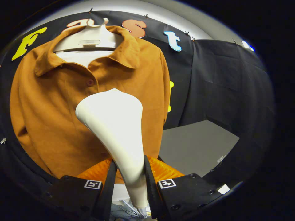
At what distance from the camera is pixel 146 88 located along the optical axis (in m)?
0.223

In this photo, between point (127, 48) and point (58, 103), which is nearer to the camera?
point (58, 103)

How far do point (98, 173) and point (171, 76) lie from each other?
3.005 ft

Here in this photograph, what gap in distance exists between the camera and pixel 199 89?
999mm

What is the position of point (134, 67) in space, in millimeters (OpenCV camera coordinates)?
(-23, -99, 186)

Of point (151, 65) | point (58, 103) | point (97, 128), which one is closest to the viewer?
point (97, 128)

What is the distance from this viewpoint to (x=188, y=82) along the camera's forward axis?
1.013 m

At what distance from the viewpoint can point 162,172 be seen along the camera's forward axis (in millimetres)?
87

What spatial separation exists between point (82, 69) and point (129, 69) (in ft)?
0.313

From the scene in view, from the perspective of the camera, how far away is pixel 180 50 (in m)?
0.765

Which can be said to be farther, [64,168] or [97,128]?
[64,168]

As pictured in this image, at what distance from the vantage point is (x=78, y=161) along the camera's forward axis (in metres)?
0.167

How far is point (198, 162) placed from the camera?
10.75 inches

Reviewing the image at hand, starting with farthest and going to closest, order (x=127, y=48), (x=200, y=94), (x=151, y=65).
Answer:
(x=200, y=94), (x=151, y=65), (x=127, y=48)

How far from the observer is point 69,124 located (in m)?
0.149

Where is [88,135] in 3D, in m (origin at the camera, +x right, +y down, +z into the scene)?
(-0.118, 0.057, 0.172)

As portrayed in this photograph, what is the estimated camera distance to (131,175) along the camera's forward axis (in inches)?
3.82

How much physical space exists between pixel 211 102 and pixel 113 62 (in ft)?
3.504

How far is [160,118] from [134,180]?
184mm

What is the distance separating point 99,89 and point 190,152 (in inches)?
14.89

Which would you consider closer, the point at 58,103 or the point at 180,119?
the point at 58,103

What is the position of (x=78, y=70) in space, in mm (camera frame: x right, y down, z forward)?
(-119, -86, 137)

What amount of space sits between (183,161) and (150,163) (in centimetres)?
24.4
